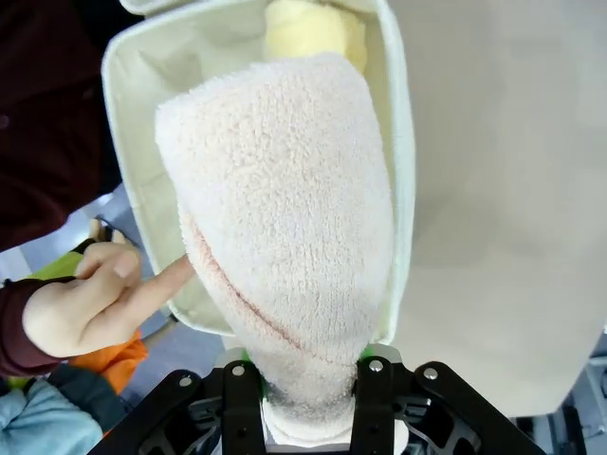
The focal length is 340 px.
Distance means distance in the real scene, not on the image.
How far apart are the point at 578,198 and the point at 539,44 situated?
0.550 ft

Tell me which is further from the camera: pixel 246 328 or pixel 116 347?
pixel 116 347

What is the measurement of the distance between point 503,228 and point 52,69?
58.0 cm

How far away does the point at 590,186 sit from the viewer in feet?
0.90

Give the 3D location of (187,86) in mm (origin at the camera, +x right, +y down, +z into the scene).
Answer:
(-116, -147, 312)

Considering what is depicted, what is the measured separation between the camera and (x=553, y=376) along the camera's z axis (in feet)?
1.30

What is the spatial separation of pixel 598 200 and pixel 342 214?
1.207 feet

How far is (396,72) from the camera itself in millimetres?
175

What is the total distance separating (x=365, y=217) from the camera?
0.10 metres

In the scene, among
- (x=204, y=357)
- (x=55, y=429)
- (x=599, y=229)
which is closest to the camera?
(x=599, y=229)

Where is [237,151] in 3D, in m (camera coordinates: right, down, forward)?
(-0.016, -0.020, 0.080)

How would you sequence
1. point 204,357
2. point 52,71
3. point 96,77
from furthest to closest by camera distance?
point 204,357, point 96,77, point 52,71

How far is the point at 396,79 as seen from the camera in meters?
0.18

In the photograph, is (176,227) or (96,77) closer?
(176,227)

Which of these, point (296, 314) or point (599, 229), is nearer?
point (296, 314)

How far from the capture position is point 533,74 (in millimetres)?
250

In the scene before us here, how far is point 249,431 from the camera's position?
3.11 inches

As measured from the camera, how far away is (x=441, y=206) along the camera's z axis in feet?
1.11

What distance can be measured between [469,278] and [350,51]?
0.918 feet

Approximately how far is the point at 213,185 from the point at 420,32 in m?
0.28

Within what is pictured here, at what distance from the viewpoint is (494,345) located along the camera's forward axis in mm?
400

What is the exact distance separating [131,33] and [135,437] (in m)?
0.25

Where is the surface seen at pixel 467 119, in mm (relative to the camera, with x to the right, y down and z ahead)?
(158, -108, 293)
